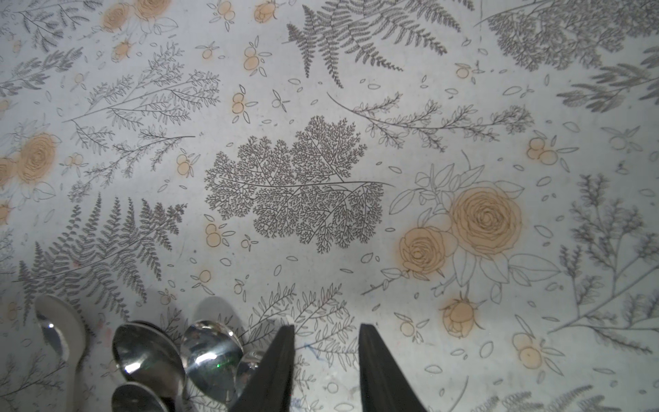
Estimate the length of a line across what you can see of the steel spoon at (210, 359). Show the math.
True span ≈ 3.4 cm
Edges: (181, 353), (237, 366)
Span in the image = √((237 - 181)² + (366 - 353)²) = 57 px
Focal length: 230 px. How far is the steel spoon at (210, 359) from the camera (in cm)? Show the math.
Distance = focal length · true span / span in the image = 230 · 3.4 / 57 = 13.7 cm
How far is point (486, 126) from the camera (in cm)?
14.6
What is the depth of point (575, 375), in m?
0.119
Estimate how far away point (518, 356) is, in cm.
12.4
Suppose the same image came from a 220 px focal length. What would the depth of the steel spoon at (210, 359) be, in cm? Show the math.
Distance = focal length · true span / span in the image = 220 · 3.4 / 57 = 13.1 cm
